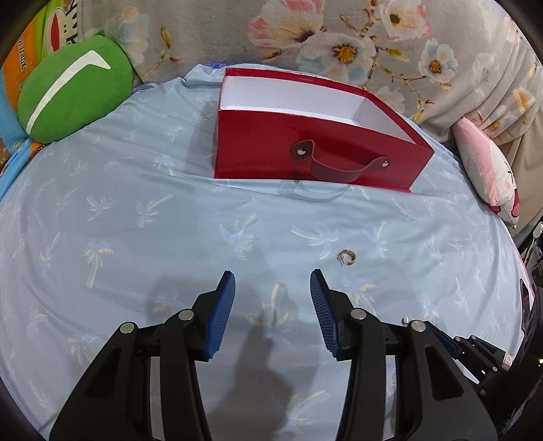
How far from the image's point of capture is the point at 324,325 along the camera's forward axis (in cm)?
8.7

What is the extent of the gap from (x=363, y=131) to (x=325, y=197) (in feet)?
0.314

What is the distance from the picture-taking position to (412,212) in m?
0.272

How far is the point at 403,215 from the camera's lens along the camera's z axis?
0.860 ft

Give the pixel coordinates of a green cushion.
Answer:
(74,88)

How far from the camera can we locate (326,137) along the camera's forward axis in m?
0.218

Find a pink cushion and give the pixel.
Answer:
[489,173]

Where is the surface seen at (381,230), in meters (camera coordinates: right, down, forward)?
(0.137, 0.012, 0.235)

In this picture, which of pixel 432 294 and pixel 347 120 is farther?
pixel 347 120

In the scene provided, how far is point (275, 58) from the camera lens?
1.419 feet

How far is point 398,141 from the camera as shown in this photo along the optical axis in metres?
0.226

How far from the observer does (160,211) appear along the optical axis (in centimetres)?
20.2

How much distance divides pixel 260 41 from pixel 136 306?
1.920ft

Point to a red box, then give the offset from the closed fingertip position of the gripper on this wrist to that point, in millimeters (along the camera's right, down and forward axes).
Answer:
(305, 146), offset (39, -118, 93)

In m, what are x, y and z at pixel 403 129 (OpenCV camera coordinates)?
(0.248, -0.171, 0.308)

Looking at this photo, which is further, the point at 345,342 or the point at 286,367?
the point at 286,367

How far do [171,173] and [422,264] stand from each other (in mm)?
340

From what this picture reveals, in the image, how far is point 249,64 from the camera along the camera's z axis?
0.427 m

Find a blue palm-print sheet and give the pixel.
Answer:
(135, 221)

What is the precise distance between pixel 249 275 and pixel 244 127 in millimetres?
145

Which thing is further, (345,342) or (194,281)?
(194,281)
